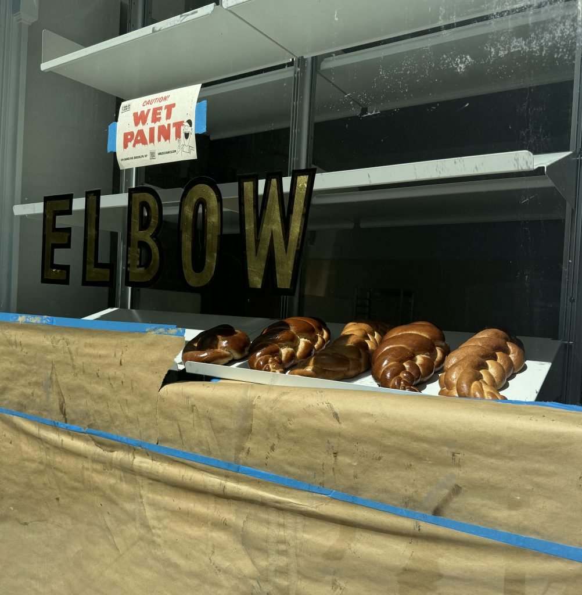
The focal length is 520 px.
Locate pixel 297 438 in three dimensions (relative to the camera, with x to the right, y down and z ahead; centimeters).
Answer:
(1, 18, 67)

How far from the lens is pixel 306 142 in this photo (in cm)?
100

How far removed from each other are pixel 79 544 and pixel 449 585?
0.65m

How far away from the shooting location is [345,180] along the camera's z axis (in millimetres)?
827

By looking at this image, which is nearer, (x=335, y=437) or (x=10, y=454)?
(x=335, y=437)

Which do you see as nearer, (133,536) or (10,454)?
(133,536)

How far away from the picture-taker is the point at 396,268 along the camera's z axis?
0.91 m

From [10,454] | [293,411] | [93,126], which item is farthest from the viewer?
[93,126]

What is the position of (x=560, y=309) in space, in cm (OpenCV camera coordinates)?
(38, 2, 74)

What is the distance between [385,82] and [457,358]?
484 mm

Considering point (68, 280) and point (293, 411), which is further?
point (68, 280)

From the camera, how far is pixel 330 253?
0.96m

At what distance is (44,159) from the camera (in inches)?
50.4

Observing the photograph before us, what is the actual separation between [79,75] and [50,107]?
122 mm

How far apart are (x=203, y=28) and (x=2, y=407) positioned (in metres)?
0.85

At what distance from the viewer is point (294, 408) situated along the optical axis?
67 centimetres

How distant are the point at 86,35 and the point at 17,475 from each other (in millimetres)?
992

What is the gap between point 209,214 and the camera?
105 centimetres

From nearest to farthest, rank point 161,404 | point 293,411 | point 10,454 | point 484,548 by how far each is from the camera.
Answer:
point 484,548 → point 293,411 → point 161,404 → point 10,454

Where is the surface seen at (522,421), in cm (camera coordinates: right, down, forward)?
(24, 13, 53)

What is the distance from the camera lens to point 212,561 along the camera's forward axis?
0.74 meters

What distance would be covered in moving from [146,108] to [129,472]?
0.70 meters

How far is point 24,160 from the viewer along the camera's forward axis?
1.30 m
